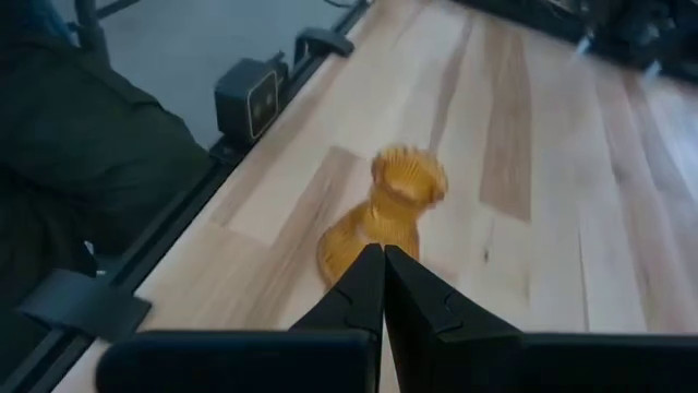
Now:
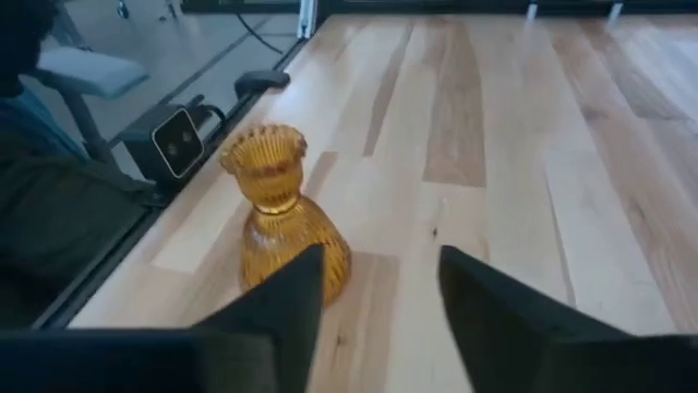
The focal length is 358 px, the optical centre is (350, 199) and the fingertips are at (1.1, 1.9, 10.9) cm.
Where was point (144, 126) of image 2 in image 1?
[241, 84]
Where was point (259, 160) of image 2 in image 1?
[400, 181]
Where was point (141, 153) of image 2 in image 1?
[227, 107]
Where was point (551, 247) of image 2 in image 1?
[578, 295]
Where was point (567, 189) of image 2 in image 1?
[595, 244]
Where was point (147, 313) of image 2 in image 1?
[228, 277]
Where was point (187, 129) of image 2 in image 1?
[271, 91]
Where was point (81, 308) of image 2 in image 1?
[161, 258]
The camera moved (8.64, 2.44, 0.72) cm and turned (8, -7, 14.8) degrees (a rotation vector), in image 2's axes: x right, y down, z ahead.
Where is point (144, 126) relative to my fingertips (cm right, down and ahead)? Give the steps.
Same point in image 1: (241, 84)
Lens distortion: small
With the camera's turn undone = (241, 84) rotated by (-8, 7, -14.8) degrees = (272, 163)
Parallax in x = 272 − 144 = 128 px
Pixels from centre = 272 − 350 = -78 px
Depth = (focal length × move right − pixels from centre × move ahead) ÷ parallax = (358 × 8.64 − (-78) × 0.72) ÷ 128 = (3093.12 − (-56.16)) ÷ 128 = 3149.28 ÷ 128 = 24.6 cm
Right of the camera ≈ -14.3 cm
Down from the camera ≈ -5.1 cm
Offset = (right, down, depth) − fingertips = (-14.3, -5.1, 24.6) − (1.1, 1.9, 10.9) = (-15.4, -7.0, 13.7) cm
Is that point where the fingertips would close? no
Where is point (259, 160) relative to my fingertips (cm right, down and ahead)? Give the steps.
Same point in image 1: (400, 181)
Lens distortion: small
With the camera's turn undone = (400, 181) rotated by (-8, 7, -14.8) degrees = (445, 213)
Parallax in x = 445 − 259 = 186 px
Pixels from centre = 445 − 350 = 95 px
Depth = (focal length × move right − pixels from centre × move ahead) ÷ parallax = (358 × 8.64 − 95 × 0.72) ÷ 186 = (3093.12 − 68.4) ÷ 186 = 3024.72 ÷ 186 = 16.3 cm
Right of the camera = (x − centre x) × depth ÷ focal length = (259 − 350) × 16.3 ÷ 358 = -4.1 cm
Down from the camera = (y − centre y) × depth ÷ focal length = (160 − 199) × 16.3 ÷ 358 = -1.8 cm
Offset = (right, down, depth) − fingertips = (-4.1, -1.8, 16.3) − (1.1, 1.9, 10.9) = (-5.2, -3.7, 5.4) cm
Is that point where the fingertips would close? no
